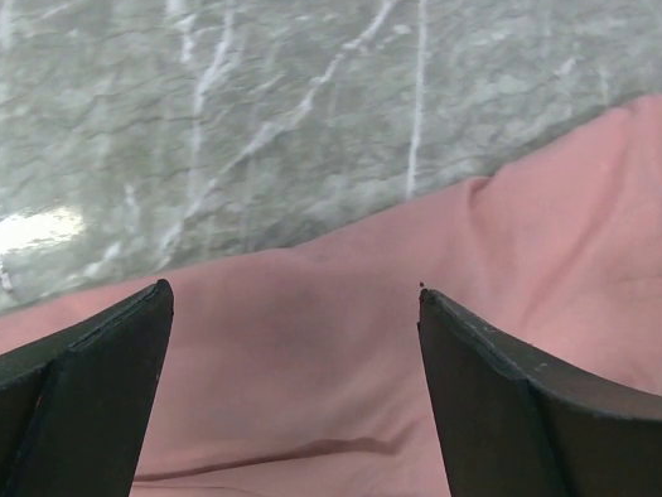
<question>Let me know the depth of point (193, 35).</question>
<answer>21.1 centimeters.</answer>
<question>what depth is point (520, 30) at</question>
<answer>27.1 centimeters.</answer>
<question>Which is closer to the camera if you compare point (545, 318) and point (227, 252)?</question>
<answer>Point (227, 252).</answer>
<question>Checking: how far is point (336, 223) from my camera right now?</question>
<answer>23.3 centimeters.</answer>
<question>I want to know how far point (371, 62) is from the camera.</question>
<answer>24.0 centimeters.</answer>
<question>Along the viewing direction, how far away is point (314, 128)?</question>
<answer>23.0 centimeters.</answer>
